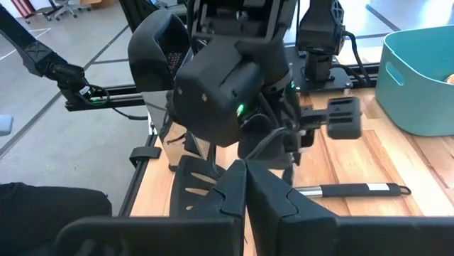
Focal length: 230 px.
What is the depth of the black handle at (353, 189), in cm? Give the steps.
Real size ≈ 12.6 cm
Edges: (322, 190), (409, 189)
Apparent size = √((409 − 322)² + (190 − 189)²) = 87 px
Distance = focal length × real size ÷ apparent size = 230 × 12.6 ÷ 87 = 33.3 cm
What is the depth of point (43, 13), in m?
4.15
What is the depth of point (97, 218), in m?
0.04
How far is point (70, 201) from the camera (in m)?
0.62
